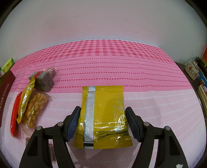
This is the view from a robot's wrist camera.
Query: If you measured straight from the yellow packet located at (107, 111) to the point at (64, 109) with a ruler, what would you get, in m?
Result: 0.075
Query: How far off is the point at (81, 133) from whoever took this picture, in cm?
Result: 8.4
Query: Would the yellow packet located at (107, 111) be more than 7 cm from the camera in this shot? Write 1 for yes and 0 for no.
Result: 1
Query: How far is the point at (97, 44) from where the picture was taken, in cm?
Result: 28.2
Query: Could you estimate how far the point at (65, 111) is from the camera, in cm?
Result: 11.8
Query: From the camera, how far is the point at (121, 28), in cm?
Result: 28.8
